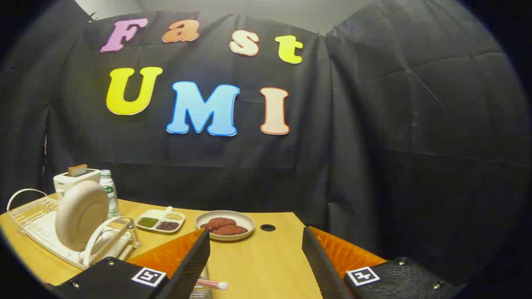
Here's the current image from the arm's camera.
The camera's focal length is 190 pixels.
What is the distance between the camera and the table seen at x=261, y=288 in mm? Answer: 270 mm
Which is farther out, the point at x=174, y=95 or the point at x=331, y=149? Answer: The point at x=331, y=149
quick check: the point at x=192, y=86 or the point at x=127, y=181 closer to cam? Answer: The point at x=127, y=181
Depth to the point at x=250, y=29, please. I need it in mm. Answer: 1038 mm
Who's closer to the camera, the point at x=267, y=247 or the point at x=246, y=91? Answer: The point at x=267, y=247
